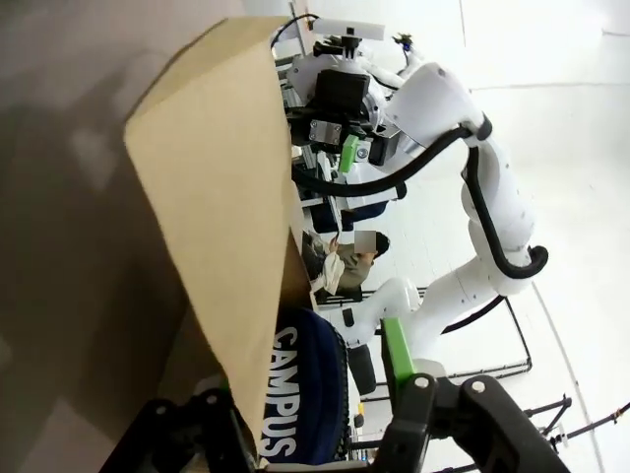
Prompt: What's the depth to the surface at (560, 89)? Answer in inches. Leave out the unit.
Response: 128.7

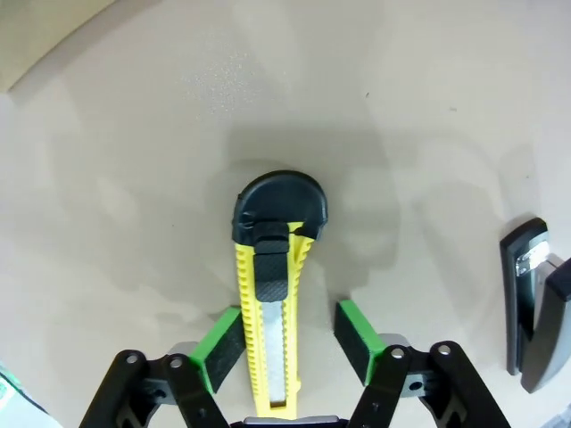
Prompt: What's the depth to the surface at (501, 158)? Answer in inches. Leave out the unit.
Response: 5.0

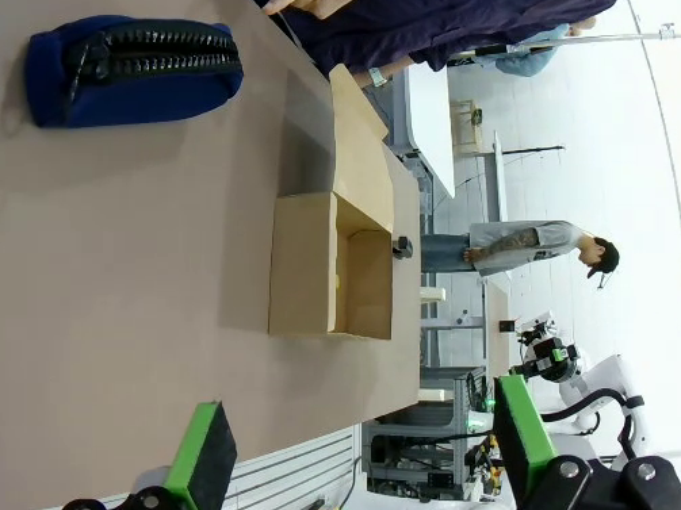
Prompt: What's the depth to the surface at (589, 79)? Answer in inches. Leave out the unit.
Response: 161.7

